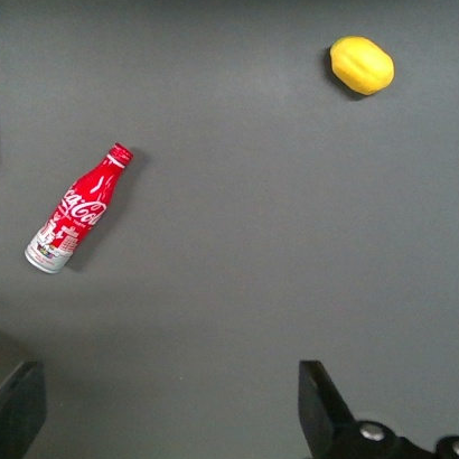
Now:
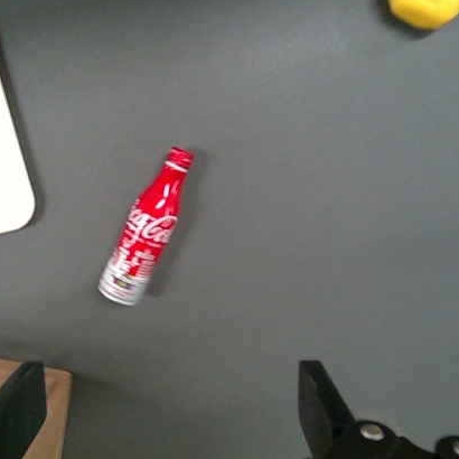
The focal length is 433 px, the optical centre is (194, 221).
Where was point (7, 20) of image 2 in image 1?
[0, 0]
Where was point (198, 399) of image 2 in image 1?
[94, 373]
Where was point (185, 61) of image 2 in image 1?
[146, 71]
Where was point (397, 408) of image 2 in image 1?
[271, 423]
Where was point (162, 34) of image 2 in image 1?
[132, 44]
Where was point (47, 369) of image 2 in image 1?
out of view
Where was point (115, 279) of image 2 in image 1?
[39, 246]
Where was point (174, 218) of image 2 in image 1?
[103, 205]
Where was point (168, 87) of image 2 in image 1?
[127, 91]
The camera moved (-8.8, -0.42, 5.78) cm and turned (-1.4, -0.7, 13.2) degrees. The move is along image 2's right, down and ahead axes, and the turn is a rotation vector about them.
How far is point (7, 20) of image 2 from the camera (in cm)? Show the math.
In image 1: (0, 0)
Lens distortion: small
Without the rotation = (0, 0) rotated by (1.4, 0.7, -13.2) degrees = (-43, 38)
Parallax in x = -43 - 7 = -50 px
Pixels from centre = -43 - 194 = -237 px
Depth = (focal length * move right - pixels from centre * move ahead) / parallax = (433 * (-8.8) - (-237) * 5.78) / (-50) = (-3810.4 - (-1369.86)) / (-50) = -2440.54 / (-50) = 48.8 cm
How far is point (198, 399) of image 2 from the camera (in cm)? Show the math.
In image 1: (94, 373)
Lens distortion: small
Without the rotation = (94, 373) rotated by (1.4, 0.7, -13.2) degrees = (136, 379)
Parallax in x = 136 - 198 = -62 px
Pixels from centre = 136 - 194 = -58 px
Depth = (focal length * move right - pixels from centre * move ahead) / parallax = (433 * (-8.8) - (-58) * 5.78) / (-62) = (-3810.4 - (-335.24)) / (-62) = -3475.16 / (-62) = 56.1 cm
